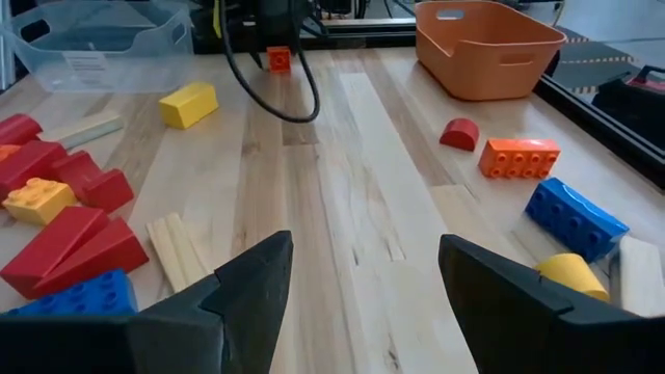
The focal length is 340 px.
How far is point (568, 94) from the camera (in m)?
0.43
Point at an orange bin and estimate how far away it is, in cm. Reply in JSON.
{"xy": [485, 47], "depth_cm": 38.9}
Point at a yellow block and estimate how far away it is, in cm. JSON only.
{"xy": [190, 103], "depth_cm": 38.0}
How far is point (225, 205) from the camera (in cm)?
29.6
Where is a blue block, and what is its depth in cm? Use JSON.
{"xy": [589, 232], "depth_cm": 24.6}
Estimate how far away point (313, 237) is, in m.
0.27
